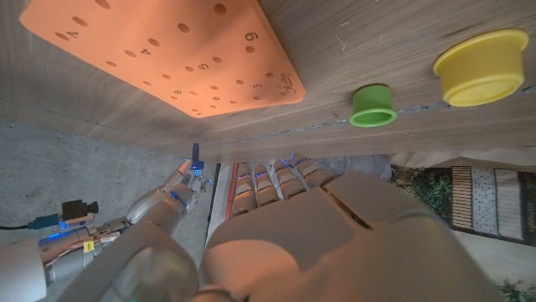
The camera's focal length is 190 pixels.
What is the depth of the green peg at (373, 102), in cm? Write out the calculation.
Actual size ≈ 4.9 cm
Opposite edges: (373, 84), (373, 127)
Size in pixels = 127 − 84 = 43 px
Distance from the camera = focal length × actual size ÷ size in pixels = 190 × 4.9 ÷ 43 = 21.7 cm
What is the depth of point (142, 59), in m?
0.20
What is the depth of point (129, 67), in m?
0.21
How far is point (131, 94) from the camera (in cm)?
29.2
